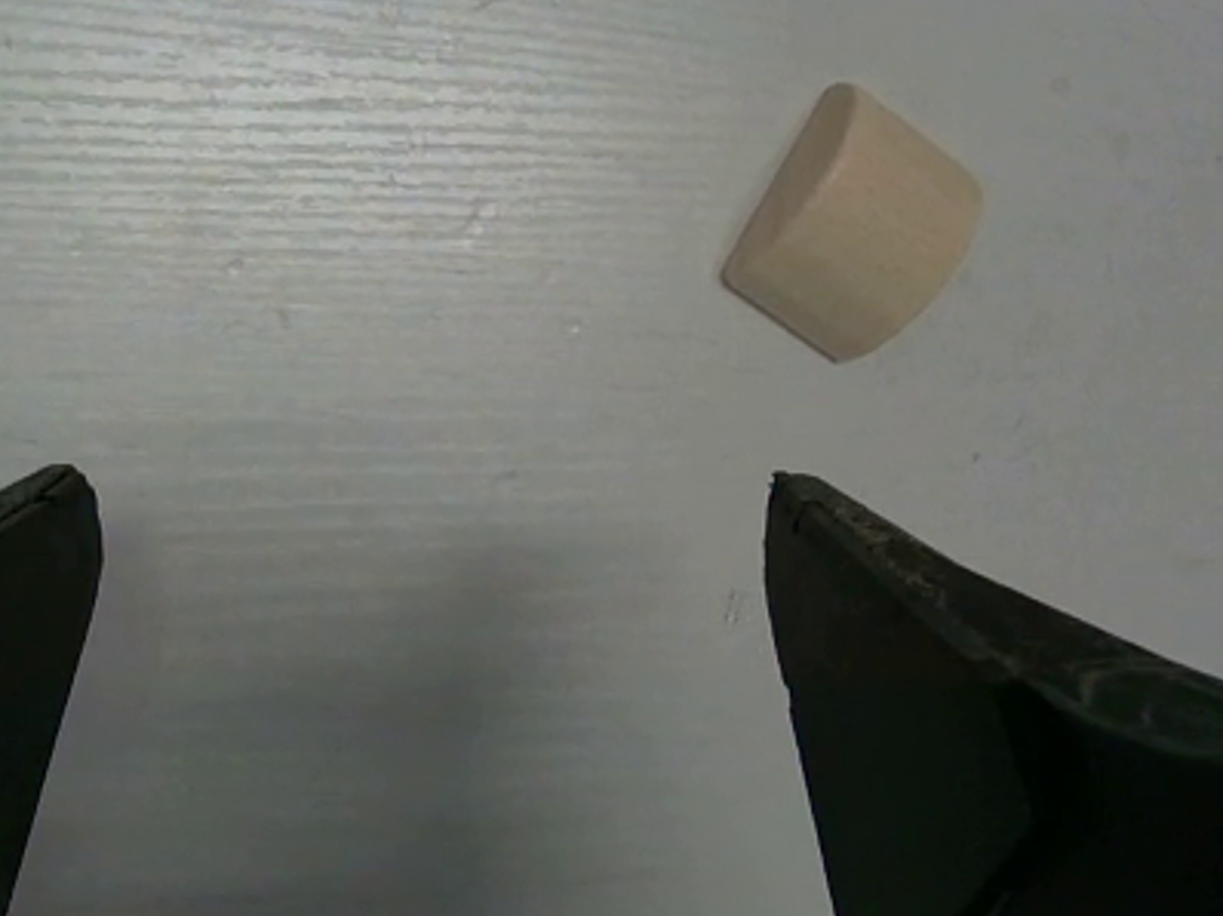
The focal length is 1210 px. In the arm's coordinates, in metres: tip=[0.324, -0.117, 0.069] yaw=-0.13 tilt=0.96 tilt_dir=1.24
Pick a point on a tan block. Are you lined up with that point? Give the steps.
Tan block: at (852, 222)
Where the gripper would land, going straight down: (350, 479)
Offset right in the image: about 0.081 m
Offset up in the image: about 0.043 m
Image right, in the arm's axes = (cos(yaw), sin(yaw)) = (cos(-0.13), sin(-0.13)) = (0.992, -0.130)
Image up, in the arm's axes = (-sin(yaw), cos(yaw)) = (0.130, 0.992)
Move = offset right * image right + offset up * image up = 0.081 * (0.992, -0.130) + 0.043 * (0.130, 0.992) = (0.086, 0.032) m
Target = tip + move = (0.324, -0.117) + (0.086, 0.032) = (0.410, -0.085) m
Length of the move = sqrt(0.086^2 + 0.032^2) = 0.092 m
Lined up (within 0.02 m)? 0.092 >= 0.02, so no
